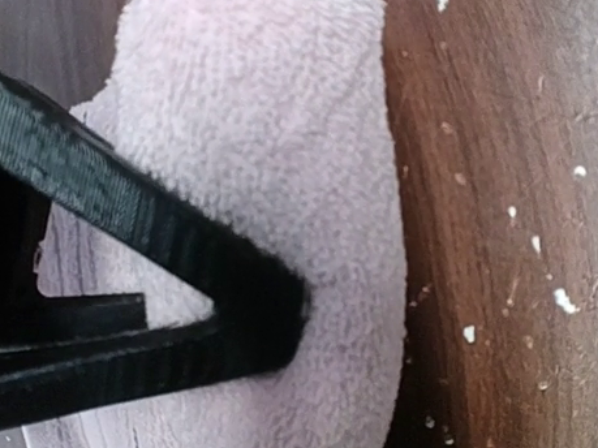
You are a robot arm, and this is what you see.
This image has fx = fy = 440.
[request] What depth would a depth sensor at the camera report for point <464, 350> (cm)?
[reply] 8.6
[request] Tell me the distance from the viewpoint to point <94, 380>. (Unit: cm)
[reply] 5.9
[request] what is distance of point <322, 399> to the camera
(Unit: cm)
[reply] 7.6
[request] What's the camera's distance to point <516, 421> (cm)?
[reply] 8.0
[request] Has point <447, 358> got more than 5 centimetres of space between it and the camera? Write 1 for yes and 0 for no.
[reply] 1
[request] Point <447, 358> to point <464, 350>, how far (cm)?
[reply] 0.4
